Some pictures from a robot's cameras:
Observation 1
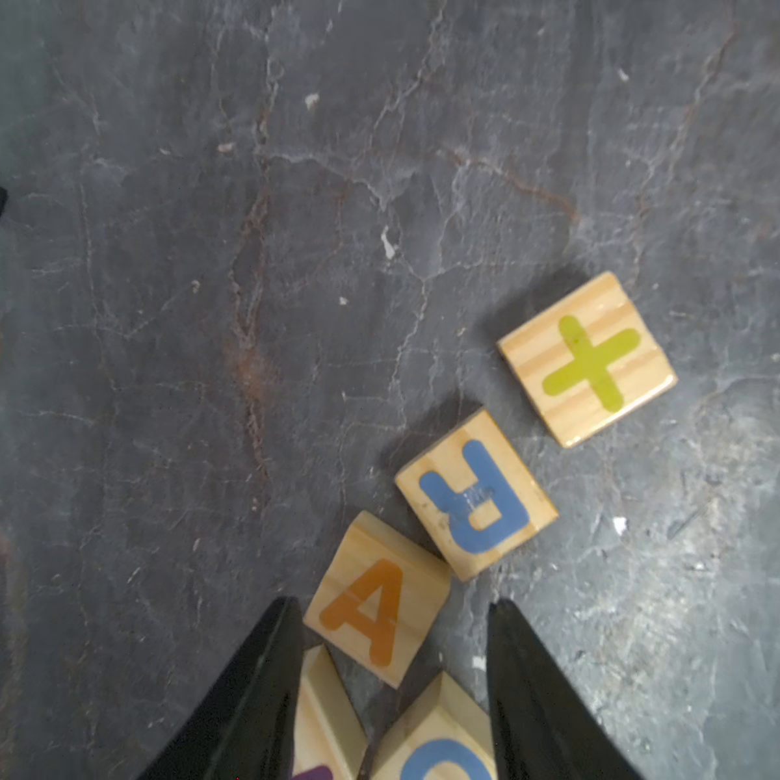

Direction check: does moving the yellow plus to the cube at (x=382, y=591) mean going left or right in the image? Left.
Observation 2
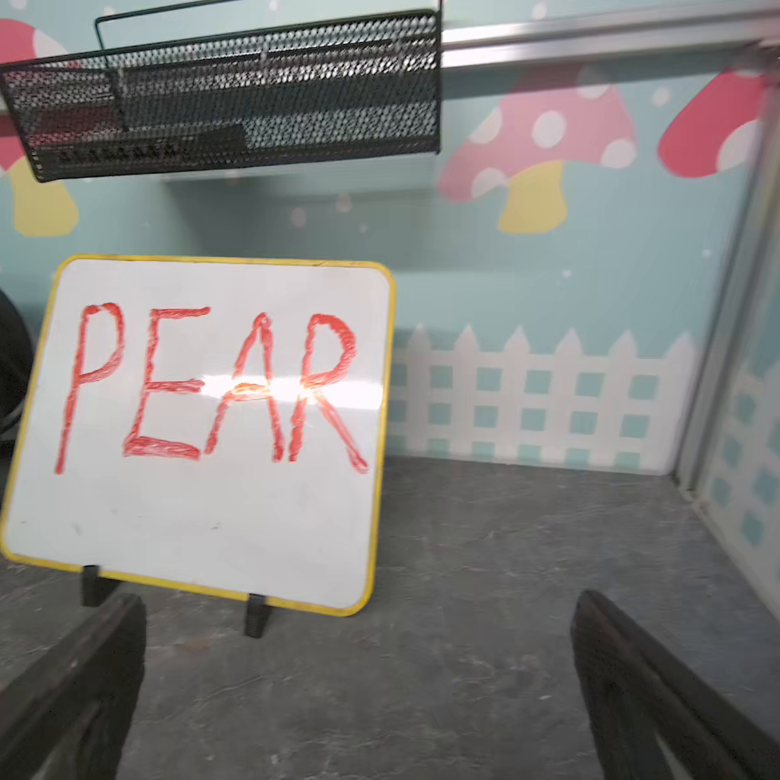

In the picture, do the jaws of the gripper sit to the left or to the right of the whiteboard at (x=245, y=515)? Right.
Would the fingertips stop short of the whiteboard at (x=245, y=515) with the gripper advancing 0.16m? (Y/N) Y.
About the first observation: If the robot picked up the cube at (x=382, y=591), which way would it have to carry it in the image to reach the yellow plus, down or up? Up.
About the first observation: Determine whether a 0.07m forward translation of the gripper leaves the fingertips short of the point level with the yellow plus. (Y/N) N.
